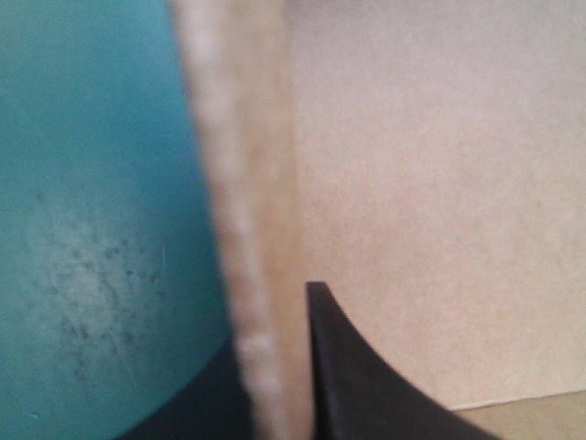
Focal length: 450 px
### the depth at the box at pixel (439,183)? Give it in centimeters.
19.0 centimeters

### Estimate how far the surface at (569,227) lies from the box at pixel (439,183) in the physical scene. Give it in centimeters.
5.7 centimeters

### How much is the distance from the surface at (524,412) to the surface at (569,108)? Give it in centimeters.
13.3 centimeters

